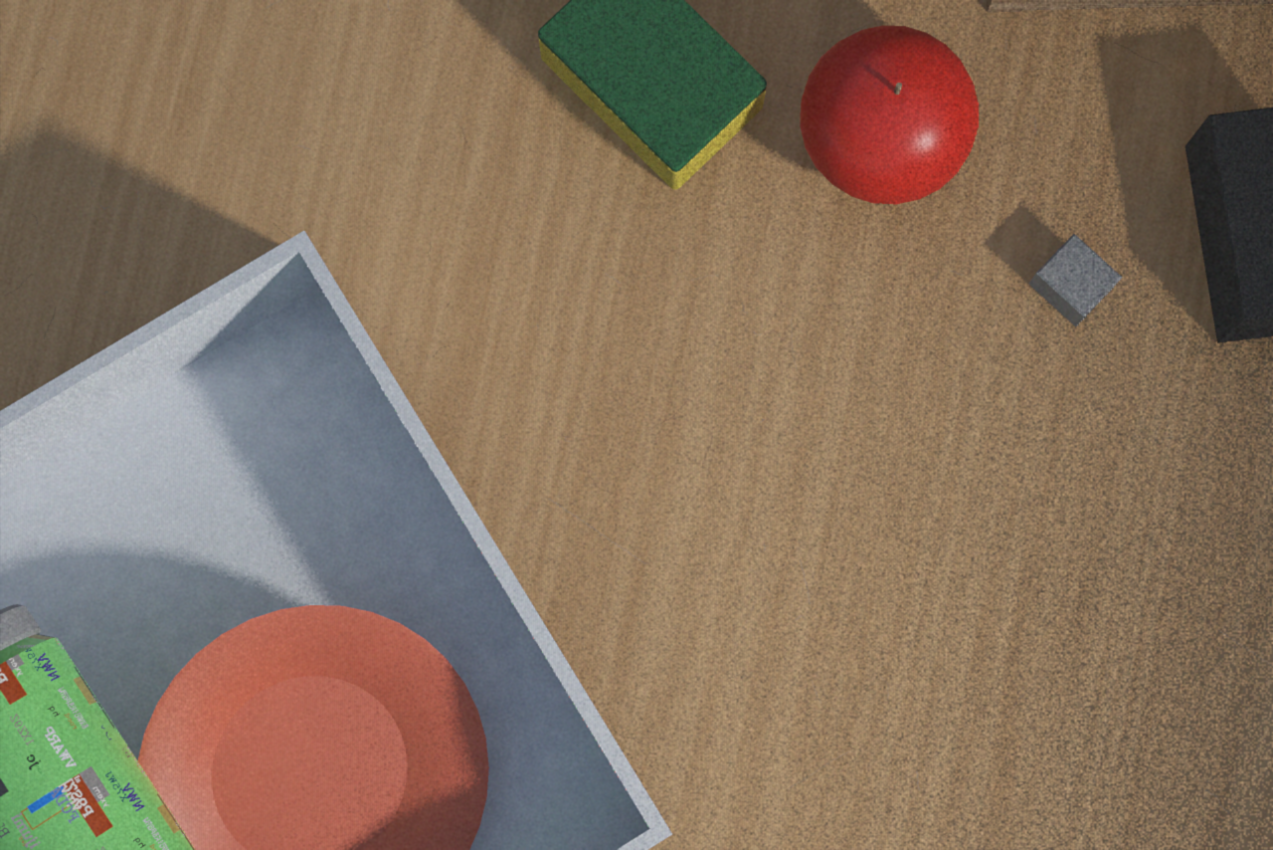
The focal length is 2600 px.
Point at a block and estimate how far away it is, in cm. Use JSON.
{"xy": [1075, 280], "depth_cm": 116.3}
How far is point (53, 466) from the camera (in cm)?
117.3
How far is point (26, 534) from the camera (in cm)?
116.8
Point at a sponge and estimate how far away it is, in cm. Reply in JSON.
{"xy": [654, 78], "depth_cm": 116.4}
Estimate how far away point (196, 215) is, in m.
1.194
